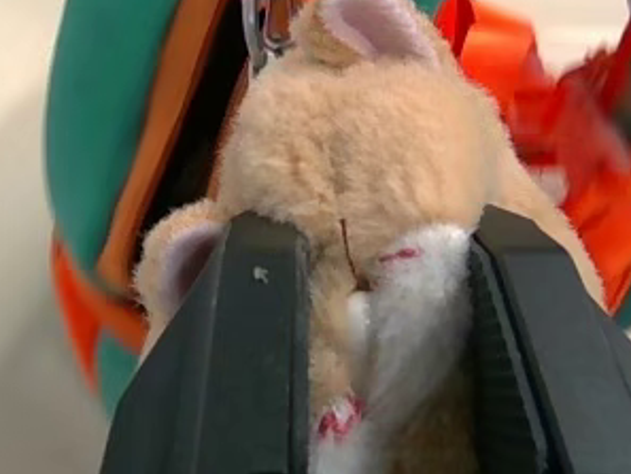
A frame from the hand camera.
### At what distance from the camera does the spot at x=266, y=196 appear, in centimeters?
Approximately 8.5 centimeters.

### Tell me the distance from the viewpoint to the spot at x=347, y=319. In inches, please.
Estimated at 3.1 inches.

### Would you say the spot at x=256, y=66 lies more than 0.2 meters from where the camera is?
No

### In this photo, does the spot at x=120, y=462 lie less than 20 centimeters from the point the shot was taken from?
Yes

